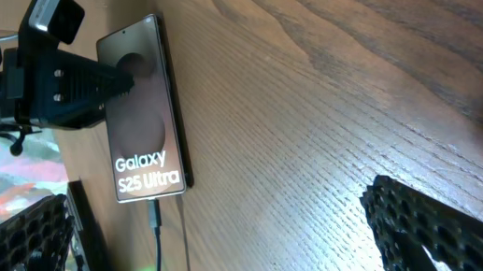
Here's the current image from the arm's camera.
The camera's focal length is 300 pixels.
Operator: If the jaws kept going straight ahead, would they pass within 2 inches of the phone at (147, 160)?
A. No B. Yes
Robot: A.
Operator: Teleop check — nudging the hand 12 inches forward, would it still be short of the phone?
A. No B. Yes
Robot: A.
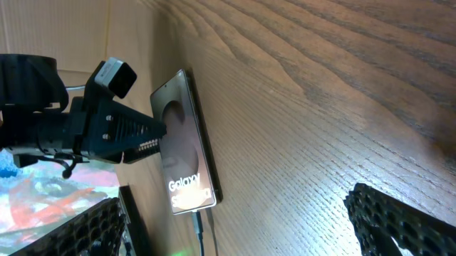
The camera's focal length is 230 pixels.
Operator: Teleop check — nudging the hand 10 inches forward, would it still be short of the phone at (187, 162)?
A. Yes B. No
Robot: B.
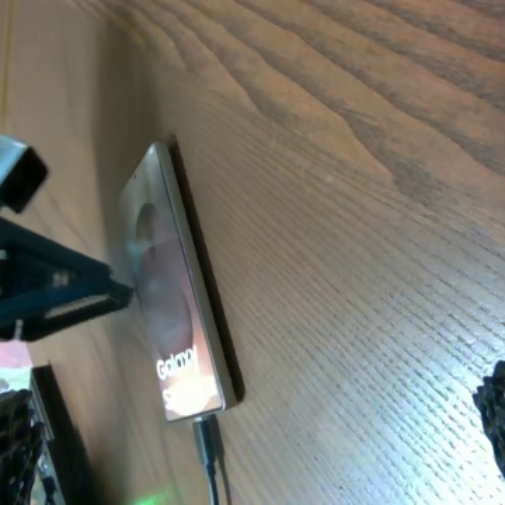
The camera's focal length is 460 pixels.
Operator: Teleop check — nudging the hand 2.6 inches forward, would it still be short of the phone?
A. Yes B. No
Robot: A.
